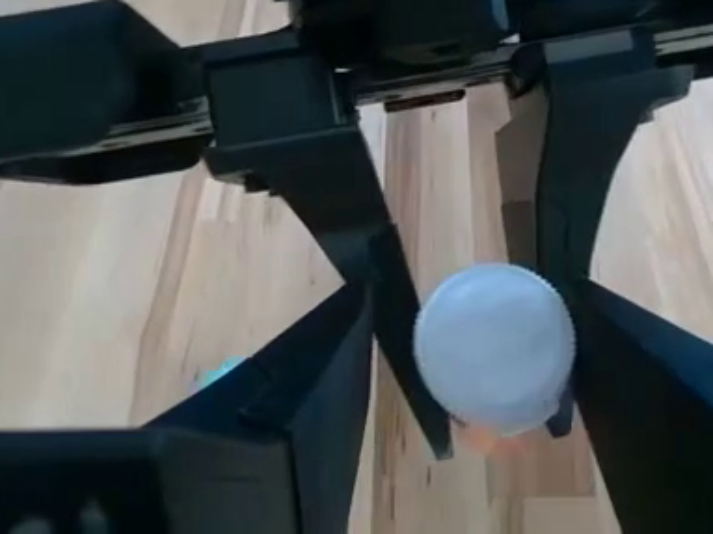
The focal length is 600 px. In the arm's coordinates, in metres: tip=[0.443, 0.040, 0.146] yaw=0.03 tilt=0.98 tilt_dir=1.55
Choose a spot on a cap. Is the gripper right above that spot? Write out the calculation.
Cap: pixel (492, 343)
Where the gripper would land: (477, 302)
Offset right in the image ≈ 0.002 m
Offset up in the image ≈ -0.009 m
Image right, in the arm's axes = (cos(yaw), sin(yaw)) = (cos(0.03), sin(0.03)) = (1.000, 0.030)
Image up, in the arm's axes = (-sin(yaw), cos(yaw)) = (-0.030, 1.000)
Move = offset right × image right + offset up × image up = 0.002 × (1.000, 0.030) + (-0.009) × (-0.030, 1.000) = (0.002, -0.009) m
New position = tip + move = (0.443, 0.040) + (0.002, -0.009) = (0.445, 0.031) m
Length of the move = √(0.002² + (-0.009)²) = 0.009 m
Lined up (within 0.02 m)? 0.009 < 0.02, so yes
